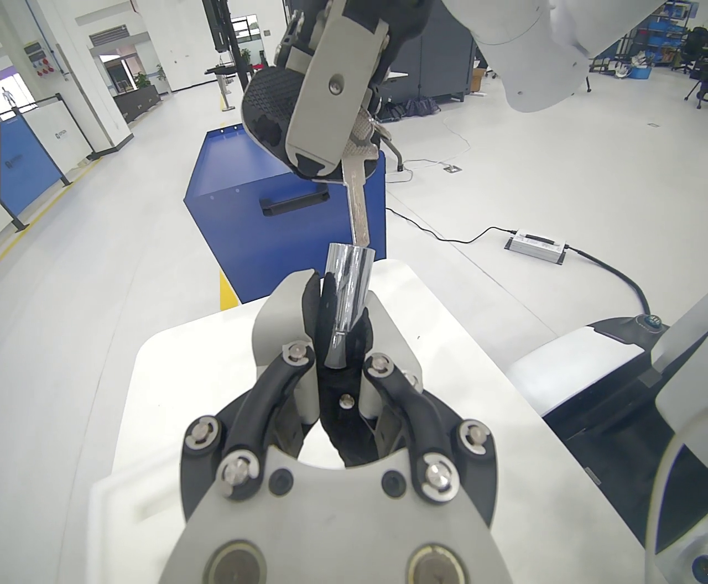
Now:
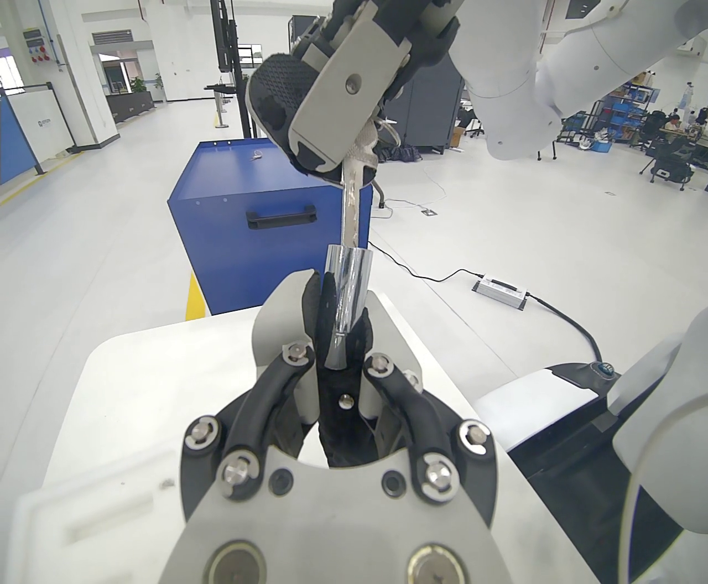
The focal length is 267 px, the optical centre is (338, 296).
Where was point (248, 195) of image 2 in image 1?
[259, 182]
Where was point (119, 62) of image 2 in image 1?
[120, 60]
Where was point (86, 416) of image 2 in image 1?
[142, 406]
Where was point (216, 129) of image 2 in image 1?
[223, 112]
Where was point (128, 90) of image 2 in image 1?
[133, 88]
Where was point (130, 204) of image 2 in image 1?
[154, 203]
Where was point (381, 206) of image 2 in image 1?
[400, 168]
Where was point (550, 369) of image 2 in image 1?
[591, 326]
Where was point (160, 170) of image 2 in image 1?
[176, 164]
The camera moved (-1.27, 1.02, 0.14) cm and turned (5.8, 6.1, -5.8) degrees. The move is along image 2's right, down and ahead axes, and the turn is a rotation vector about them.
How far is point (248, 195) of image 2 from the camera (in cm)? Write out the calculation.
Same point in image 1: (259, 182)
Lens distortion: small
Corrected for the turn = (259, 182) rotated by (-5.8, -6.1, 5.8) degrees = (242, 201)
Disparity in x = 242 - 248 = -6 px, too small to triangulate
Estimated depth ≈ 51.1 cm
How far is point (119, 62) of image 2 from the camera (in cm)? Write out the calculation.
Same point in image 1: (120, 60)
Lens distortion: too large to triangulate
Estimated depth ≈ 486.2 cm
